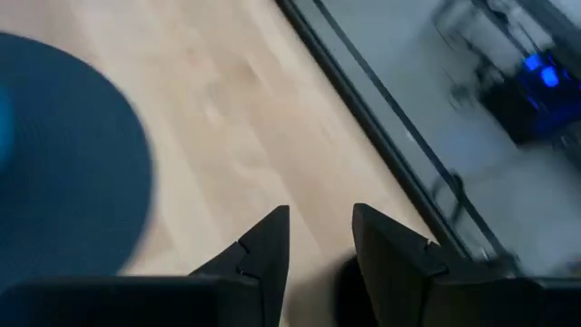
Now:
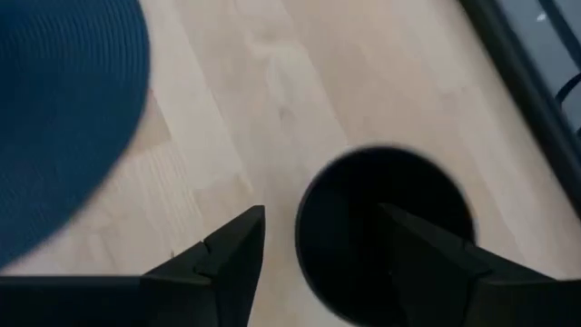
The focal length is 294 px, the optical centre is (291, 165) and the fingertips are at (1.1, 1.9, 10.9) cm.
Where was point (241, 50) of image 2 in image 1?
[231, 172]
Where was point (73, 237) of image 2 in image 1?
out of view
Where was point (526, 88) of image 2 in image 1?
[415, 190]
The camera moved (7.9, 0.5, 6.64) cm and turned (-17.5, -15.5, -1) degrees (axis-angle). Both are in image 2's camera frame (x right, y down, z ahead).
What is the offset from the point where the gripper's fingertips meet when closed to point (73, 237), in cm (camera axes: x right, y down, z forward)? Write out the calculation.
Same point in image 1: out of view, so can't triangulate
Depth by eye: about 23.4 cm
Right of the camera: about -17.7 cm
Down from the camera: about 5.8 cm
From the fingertips = (right, down, depth) - fingertips = (-17.7, 5.8, 23.4) - (1.1, 1.9, 10.9) = (-18.8, 3.9, 12.5) cm
Between the fingers? no
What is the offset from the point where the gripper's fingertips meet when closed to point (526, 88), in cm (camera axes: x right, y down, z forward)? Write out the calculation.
Same point in image 1: (415, 190)
Lens distortion: too large to triangulate
Depth by eye: about 26.4 cm
Right of the camera: about 21.4 cm
Down from the camera: about -7.0 cm
From the fingertips = (right, down, depth) - fingertips = (21.4, -7.0, 26.4) - (1.1, 1.9, 10.9) = (20.3, -8.9, 15.5) cm
Between the fingers? no
